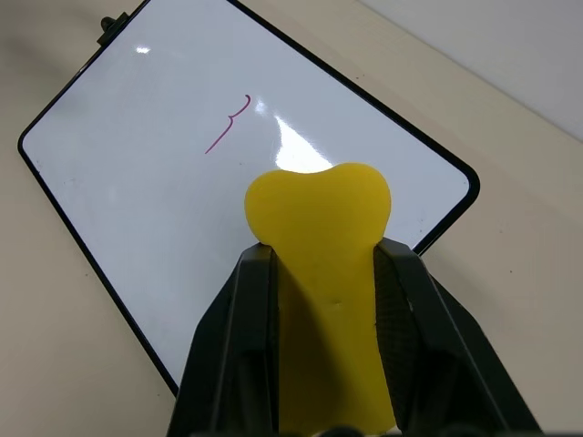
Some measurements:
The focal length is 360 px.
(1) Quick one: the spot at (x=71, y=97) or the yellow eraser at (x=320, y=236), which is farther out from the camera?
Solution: the spot at (x=71, y=97)
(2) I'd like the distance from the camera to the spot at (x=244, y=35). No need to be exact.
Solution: approximately 246 mm
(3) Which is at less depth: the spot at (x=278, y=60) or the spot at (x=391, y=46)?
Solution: the spot at (x=278, y=60)
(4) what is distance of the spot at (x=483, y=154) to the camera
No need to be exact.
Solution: approximately 241 mm
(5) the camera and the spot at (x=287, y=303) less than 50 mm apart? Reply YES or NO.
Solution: NO
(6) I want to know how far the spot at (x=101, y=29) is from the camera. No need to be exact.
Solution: approximately 297 mm
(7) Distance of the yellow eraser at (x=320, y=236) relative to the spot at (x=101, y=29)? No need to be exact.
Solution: approximately 309 mm
